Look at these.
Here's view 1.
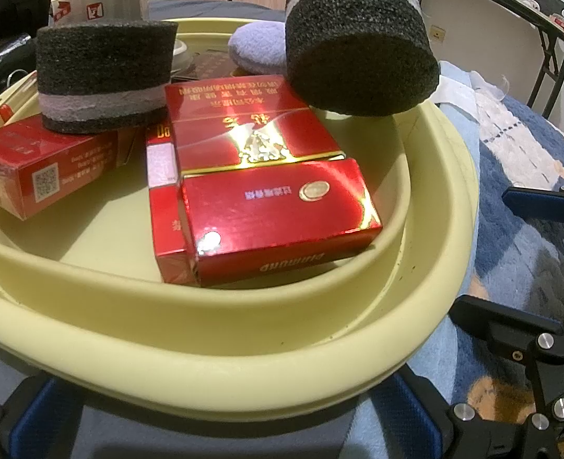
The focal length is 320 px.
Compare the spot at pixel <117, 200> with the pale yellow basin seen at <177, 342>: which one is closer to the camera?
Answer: pale yellow basin seen at <177, 342>
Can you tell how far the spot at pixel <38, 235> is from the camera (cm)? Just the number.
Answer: 11.3
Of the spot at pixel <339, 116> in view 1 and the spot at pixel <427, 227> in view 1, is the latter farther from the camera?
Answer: No.
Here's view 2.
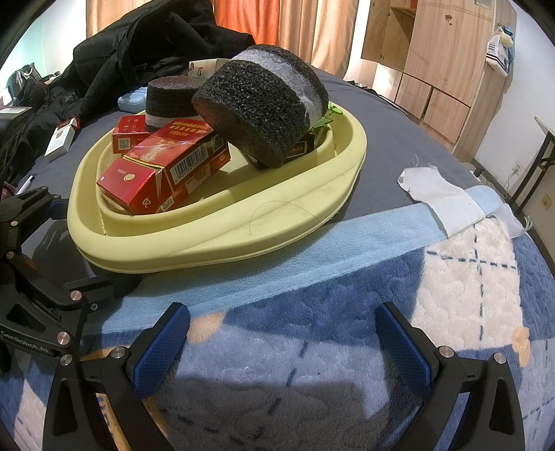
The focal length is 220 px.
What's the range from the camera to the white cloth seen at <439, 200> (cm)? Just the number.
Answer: 14.3
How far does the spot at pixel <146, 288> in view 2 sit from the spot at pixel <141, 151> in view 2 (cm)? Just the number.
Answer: 9.7
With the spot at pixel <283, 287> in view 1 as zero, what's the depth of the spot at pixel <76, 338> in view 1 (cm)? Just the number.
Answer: -2.5
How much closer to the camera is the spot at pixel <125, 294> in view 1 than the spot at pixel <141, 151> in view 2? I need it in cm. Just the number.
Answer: 5.4
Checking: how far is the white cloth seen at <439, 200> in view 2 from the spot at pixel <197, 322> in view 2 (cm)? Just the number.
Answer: 18.9
